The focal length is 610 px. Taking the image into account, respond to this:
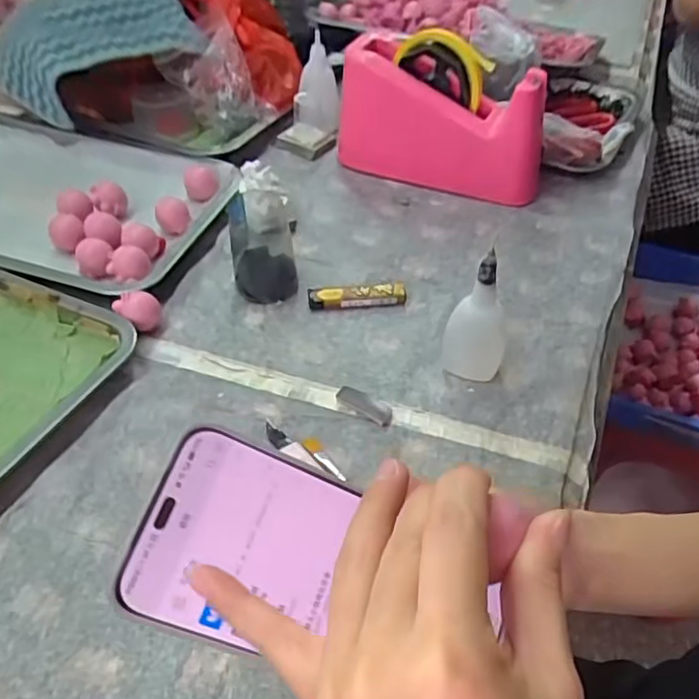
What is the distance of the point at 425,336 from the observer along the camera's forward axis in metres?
0.50

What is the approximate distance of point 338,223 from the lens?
0.62 m

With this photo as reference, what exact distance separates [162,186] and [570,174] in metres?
0.42

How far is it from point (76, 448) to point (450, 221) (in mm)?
398

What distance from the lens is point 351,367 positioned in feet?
1.55

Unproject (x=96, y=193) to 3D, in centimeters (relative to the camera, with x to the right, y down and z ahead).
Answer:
(-22.6, -13.3, 60.7)

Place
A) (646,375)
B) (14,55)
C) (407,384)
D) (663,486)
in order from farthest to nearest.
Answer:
(663,486) > (646,375) > (14,55) > (407,384)

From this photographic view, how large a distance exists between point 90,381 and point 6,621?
16.5cm

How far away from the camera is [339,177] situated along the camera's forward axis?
68.4 cm

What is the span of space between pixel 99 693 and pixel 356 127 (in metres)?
0.57

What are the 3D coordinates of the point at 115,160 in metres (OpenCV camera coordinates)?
(-0.230, -0.179, 0.673)

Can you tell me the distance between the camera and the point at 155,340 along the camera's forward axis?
1.642ft

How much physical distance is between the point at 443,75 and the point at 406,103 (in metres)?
0.04

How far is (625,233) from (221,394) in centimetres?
41.0

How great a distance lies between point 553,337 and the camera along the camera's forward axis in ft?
1.63

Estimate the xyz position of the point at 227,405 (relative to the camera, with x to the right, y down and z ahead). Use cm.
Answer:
(-8.6, 4.4, 44.5)

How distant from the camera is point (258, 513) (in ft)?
0.74

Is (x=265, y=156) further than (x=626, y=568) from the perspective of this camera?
Yes

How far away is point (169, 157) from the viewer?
0.67m

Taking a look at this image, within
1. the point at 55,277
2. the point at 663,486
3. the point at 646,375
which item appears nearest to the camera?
the point at 55,277

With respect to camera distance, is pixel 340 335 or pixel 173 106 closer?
pixel 340 335

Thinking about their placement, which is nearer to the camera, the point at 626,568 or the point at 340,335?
the point at 626,568

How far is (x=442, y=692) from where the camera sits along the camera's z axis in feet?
0.41
